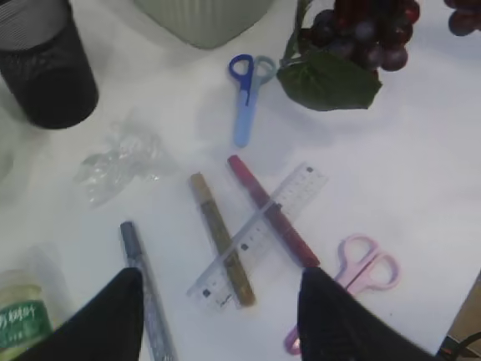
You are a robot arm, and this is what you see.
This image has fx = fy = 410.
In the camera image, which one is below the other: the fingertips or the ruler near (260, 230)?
The fingertips.
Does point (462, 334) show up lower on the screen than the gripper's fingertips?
Yes.
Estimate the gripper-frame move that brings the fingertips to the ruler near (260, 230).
Right: 3.8 cm / down: 9.4 cm / forward: 22.7 cm.
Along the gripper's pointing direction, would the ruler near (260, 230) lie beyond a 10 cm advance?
Yes.
